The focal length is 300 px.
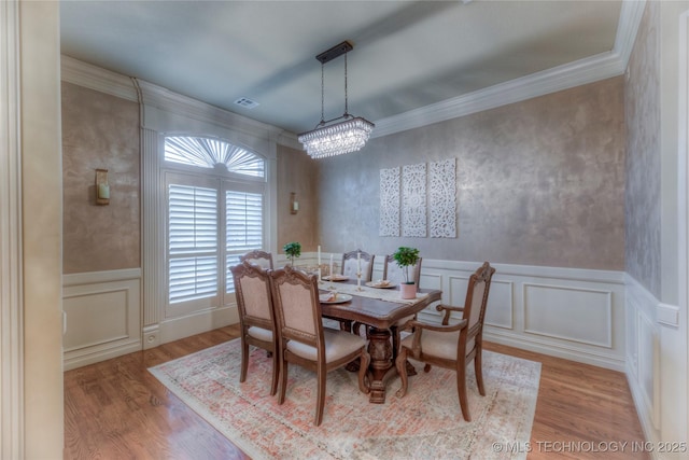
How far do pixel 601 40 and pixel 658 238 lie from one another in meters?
1.96

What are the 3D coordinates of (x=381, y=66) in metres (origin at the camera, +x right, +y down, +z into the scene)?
(0.37, -1.64, 3.00)

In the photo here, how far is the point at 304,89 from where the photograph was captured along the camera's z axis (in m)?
3.51

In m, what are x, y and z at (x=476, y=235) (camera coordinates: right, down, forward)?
(1.63, 0.07, 3.68)

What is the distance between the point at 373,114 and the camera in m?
4.28

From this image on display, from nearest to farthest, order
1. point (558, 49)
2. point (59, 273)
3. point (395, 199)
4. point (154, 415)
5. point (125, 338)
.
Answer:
1. point (59, 273)
2. point (154, 415)
3. point (558, 49)
4. point (125, 338)
5. point (395, 199)

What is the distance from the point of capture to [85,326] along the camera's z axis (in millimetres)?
3018

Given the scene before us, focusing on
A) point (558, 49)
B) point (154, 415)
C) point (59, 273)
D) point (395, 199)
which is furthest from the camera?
point (395, 199)

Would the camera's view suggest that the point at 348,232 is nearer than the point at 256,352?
No

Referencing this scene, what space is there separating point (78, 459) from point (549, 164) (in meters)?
4.54

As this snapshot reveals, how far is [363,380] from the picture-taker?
2.43 metres

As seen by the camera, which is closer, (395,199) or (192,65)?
(192,65)

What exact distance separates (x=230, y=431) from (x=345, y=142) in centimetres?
257

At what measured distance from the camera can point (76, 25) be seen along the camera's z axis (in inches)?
94.5

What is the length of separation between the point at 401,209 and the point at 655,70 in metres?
2.80

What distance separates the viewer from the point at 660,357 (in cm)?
171

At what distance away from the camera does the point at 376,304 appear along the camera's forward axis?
246 centimetres

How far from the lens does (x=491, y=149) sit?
3.56 meters

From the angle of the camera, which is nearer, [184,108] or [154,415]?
[154,415]

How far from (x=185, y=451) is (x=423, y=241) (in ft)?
10.8

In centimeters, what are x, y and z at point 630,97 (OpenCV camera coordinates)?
(245, -114, 256)

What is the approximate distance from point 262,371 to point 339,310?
3.79ft

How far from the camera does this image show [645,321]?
2.04m
